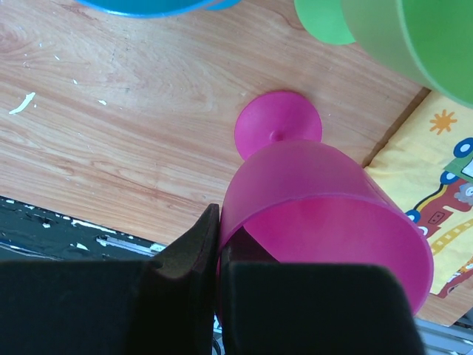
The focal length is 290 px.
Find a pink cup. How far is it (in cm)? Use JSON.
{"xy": [291, 183], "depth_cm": 10.2}
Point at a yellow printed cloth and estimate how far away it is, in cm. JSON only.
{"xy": [423, 169], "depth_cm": 25.1}
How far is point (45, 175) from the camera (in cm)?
28.3
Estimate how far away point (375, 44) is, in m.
0.097
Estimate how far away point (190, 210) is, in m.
0.299
